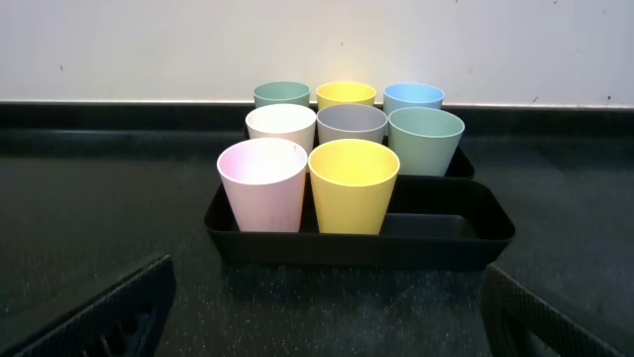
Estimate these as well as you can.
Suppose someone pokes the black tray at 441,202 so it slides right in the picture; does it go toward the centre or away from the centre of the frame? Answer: away from the centre
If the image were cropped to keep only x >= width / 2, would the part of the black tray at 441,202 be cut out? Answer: no
